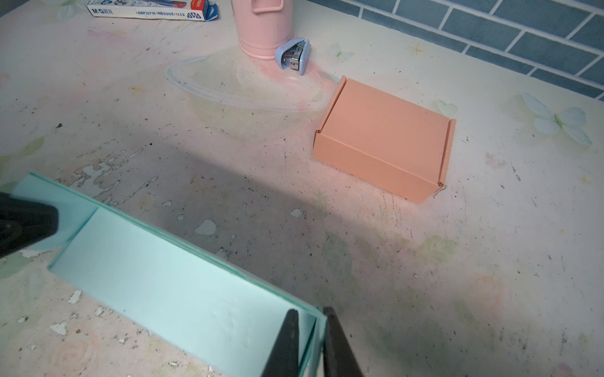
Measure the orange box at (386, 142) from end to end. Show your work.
Real span: about 15.3 cm
Edges: (322, 117), (447, 166)
Apparent span = sqrt((447 - 322)^2 + (166 - 117)^2) = 134 px
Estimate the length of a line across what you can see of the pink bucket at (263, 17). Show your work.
Real span: about 8.5 cm
Edges: (236, 30), (292, 30)
Apparent span = 292 - 236 = 56 px
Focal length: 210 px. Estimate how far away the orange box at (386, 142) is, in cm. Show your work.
Depth = focal length * real span / apparent span = 210 * 15.3 / 134 = 24.0 cm
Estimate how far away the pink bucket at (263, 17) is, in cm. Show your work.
Depth = focal length * real span / apparent span = 210 * 8.5 / 56 = 31.9 cm
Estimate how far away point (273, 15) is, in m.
0.300
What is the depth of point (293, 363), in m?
0.066
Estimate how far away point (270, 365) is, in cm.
6.4
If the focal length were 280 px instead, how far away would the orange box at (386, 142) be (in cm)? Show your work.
Depth = focal length * real span / apparent span = 280 * 15.3 / 134 = 32.0 cm
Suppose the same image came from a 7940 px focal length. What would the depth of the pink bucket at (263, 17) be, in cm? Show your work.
Depth = focal length * real span / apparent span = 7940 * 8.5 / 56 = 1205.2 cm
